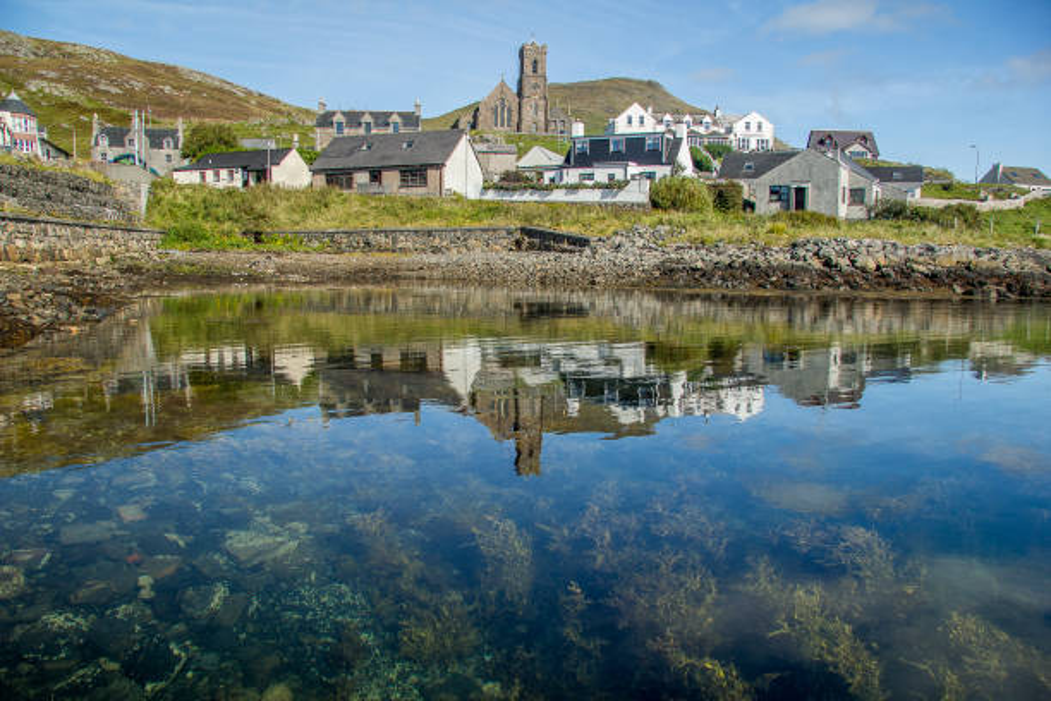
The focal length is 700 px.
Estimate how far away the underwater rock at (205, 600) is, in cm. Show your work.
Endpoints: (180, 607), (230, 594)
Real size ≈ 34.7 cm
Apparent size = √((230 - 180)² + (607 - 594)²) = 52 px
Distance from the camera = focal length · real size / apparent size = 700 · 34.7 / 52 = 467.1 cm
